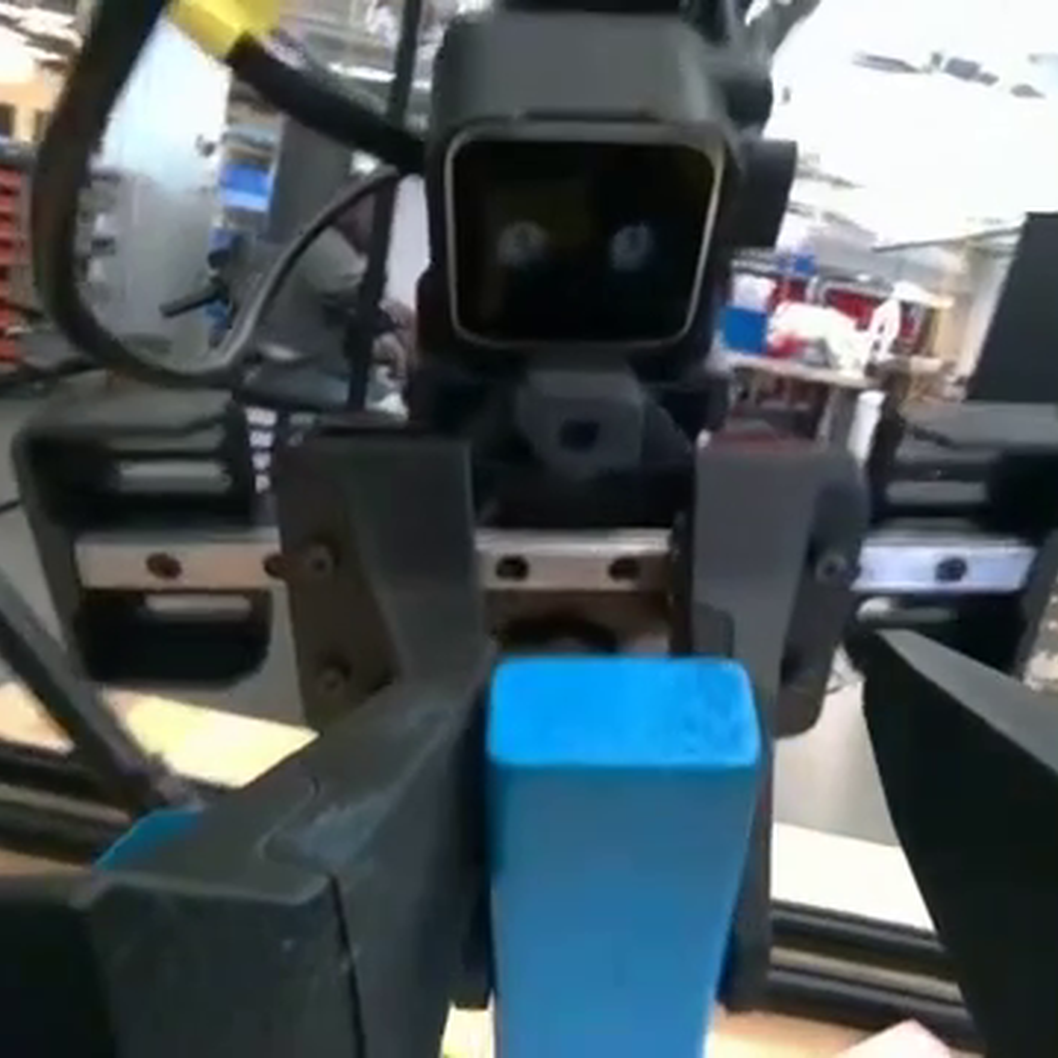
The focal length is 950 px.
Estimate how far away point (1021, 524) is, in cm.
17.7
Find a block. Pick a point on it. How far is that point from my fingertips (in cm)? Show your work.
Where the fingertips would meet: pixel (672, 682), depth ≈ 10.9 cm
Block: pixel (624, 839), depth ≈ 8.8 cm
Forward = object depth - fingertip depth = 8.8 - 10.9 = -2.1 cm
Right of the fingertips ≈ -0.6 cm
Down from the fingertips ≈ 1.1 cm
Distance = sqrt(forward^2 + right^2 + down^2) = sqrt((-2.1)^2 + (-0.6)^2 + 1.1^2) = 2.4 cm
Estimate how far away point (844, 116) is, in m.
4.77
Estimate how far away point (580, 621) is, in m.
0.18
